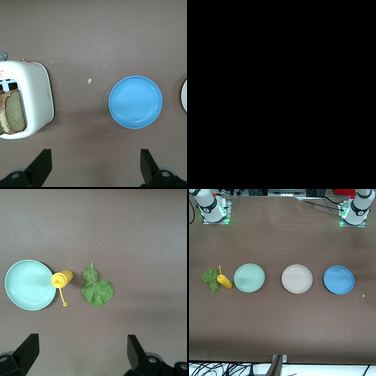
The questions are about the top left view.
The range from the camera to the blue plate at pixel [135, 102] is 56.1cm.
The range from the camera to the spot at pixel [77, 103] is 58.5cm.
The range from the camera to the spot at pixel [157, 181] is 9.2cm.
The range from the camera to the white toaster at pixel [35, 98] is 45.1cm.
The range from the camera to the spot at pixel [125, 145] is 59.3cm.
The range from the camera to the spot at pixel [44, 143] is 61.6cm.
